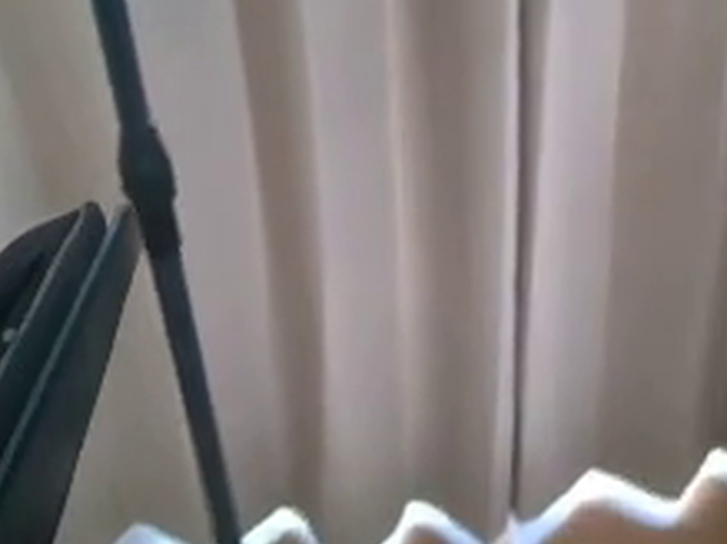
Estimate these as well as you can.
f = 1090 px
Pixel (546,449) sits 137 centimetres from the camera.
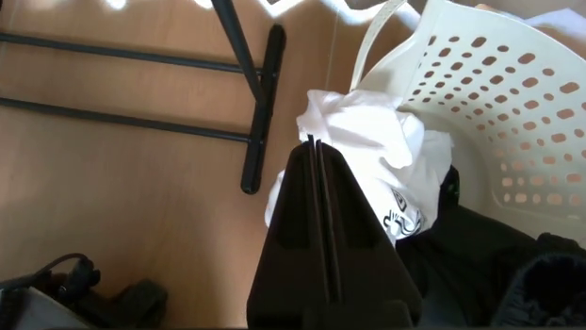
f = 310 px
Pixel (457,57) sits 50 centimetres from the camera.
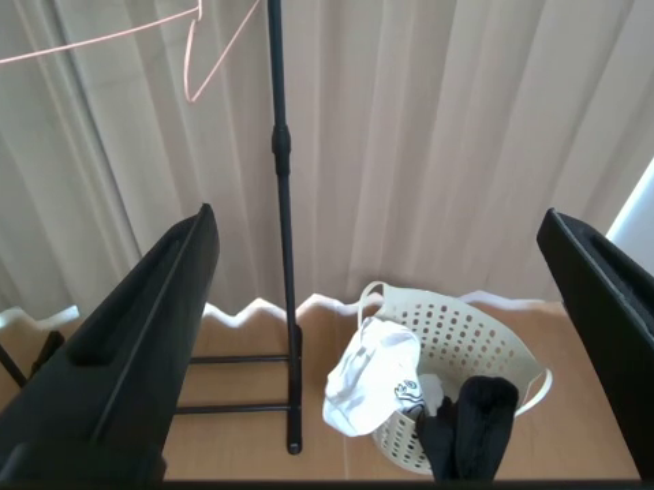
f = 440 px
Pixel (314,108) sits 105 centimetres from the camera.
